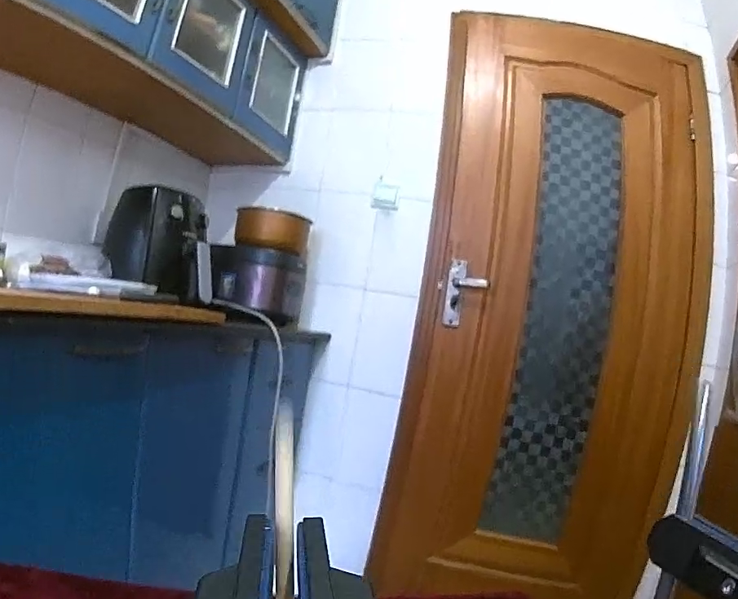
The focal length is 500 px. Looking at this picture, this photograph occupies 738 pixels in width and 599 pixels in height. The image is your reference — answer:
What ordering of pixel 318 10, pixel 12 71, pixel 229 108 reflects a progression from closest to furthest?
1. pixel 12 71
2. pixel 229 108
3. pixel 318 10

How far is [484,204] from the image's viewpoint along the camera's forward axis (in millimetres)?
1372

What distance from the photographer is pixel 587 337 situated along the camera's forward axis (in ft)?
4.300

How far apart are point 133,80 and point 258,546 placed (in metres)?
1.179

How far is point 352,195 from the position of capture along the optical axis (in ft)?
5.134

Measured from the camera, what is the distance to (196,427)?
95.3cm

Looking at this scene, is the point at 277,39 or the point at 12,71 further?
the point at 277,39

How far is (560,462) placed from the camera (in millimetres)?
1289

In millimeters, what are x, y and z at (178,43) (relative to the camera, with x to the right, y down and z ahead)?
(-407, -620, 1010)

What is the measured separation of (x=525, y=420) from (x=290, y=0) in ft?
4.520

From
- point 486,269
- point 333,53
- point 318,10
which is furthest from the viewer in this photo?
point 333,53

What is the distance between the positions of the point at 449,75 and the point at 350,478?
1.301 meters

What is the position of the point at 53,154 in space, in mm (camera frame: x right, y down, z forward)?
(-751, -400, 1040)

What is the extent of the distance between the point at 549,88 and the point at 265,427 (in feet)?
4.241

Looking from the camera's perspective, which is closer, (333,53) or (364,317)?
(364,317)

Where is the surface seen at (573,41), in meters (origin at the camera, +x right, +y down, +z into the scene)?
(0.681, -0.859, 1.389)

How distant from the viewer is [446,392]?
134.3 centimetres

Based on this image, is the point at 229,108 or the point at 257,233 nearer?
the point at 229,108

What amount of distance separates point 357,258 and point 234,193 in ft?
1.663

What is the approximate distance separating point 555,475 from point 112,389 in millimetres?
1154

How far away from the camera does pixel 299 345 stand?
1.412 meters

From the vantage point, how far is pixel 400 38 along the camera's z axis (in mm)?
1574

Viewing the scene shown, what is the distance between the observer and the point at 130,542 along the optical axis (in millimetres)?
762
